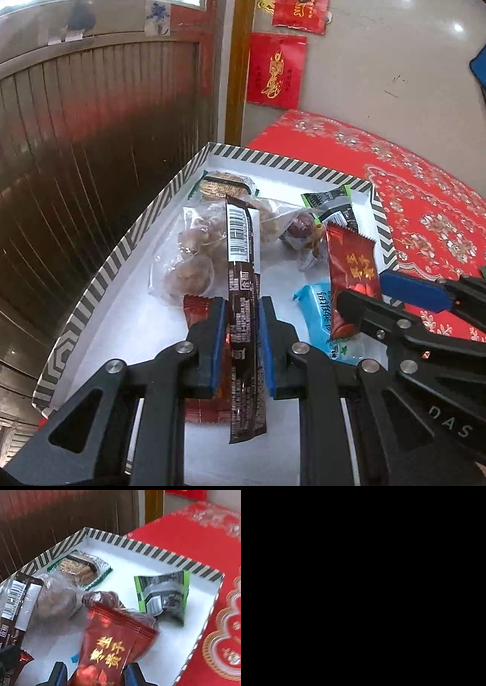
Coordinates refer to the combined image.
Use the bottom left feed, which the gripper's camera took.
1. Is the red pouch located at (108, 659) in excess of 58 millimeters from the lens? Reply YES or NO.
YES
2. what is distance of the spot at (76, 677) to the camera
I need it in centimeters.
11.3
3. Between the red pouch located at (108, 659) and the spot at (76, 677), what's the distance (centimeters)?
2.4
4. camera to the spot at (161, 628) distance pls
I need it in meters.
0.198
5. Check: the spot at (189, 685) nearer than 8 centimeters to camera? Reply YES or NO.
NO
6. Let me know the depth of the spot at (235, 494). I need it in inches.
19.9
